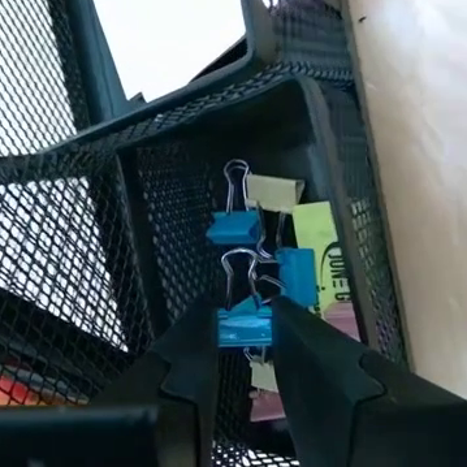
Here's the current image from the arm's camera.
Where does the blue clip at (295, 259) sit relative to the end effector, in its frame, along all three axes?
Estimate: 0.7 in right, 0.3 in up and 0.7 in forward.
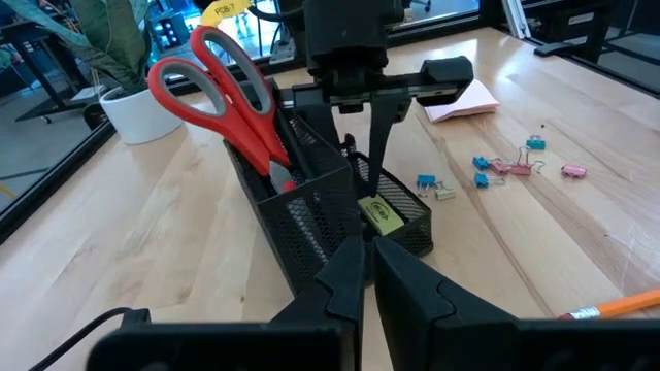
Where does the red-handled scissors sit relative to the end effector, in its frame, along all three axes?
Estimate: 2.3 in left, 0.8 in up and 4.5 in forward.
